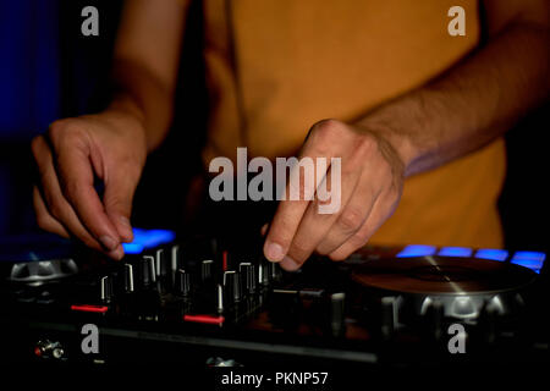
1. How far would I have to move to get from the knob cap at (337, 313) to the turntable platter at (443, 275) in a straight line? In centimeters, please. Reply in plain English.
The real-world distance between the knob cap at (337, 313) and the turntable platter at (443, 275) is approximately 10.2 cm.
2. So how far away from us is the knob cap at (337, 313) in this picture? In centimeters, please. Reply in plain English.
Measured from the camera, the knob cap at (337, 313) is 50.0 cm away.
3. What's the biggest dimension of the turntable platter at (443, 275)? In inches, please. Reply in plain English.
The longest measurement of the turntable platter at (443, 275) is around 4.8 in.
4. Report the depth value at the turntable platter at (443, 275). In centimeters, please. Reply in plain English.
The camera is separated from the turntable platter at (443, 275) by 56.7 cm.
